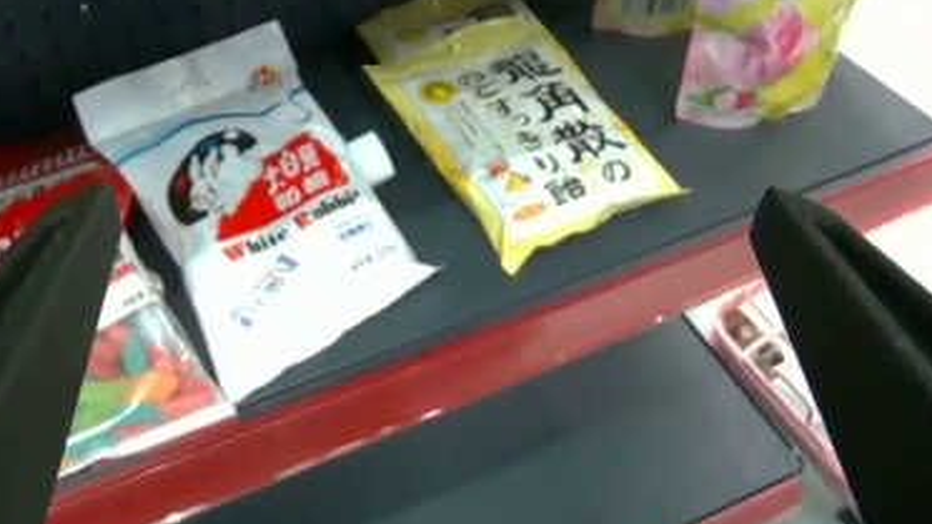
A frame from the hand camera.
I need to know whether the white candy bag seen at (211, 126) is narrow enough for fingers that open to 200mm. Is it? Answer in JSON. Answer: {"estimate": true}
Against the yellow lozenge bag seen at (534, 149), is the white candy bag seen at (211, 126) positioned right or left in this shot? Answer in JSON. Answer: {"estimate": "left"}
